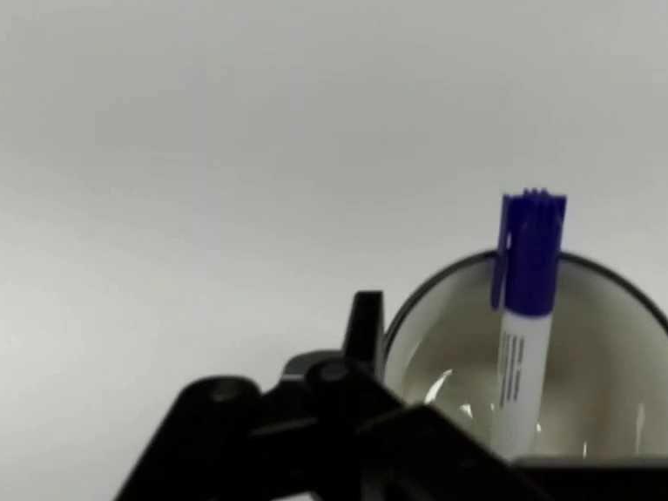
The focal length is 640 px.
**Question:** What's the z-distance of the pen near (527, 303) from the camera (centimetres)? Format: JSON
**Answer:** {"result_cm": 17.3}

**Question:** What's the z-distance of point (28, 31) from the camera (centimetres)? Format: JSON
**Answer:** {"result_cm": 35.5}

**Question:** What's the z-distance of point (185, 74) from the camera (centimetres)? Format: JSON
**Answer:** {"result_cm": 33.8}

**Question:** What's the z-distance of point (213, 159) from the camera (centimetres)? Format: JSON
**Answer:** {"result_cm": 31.8}

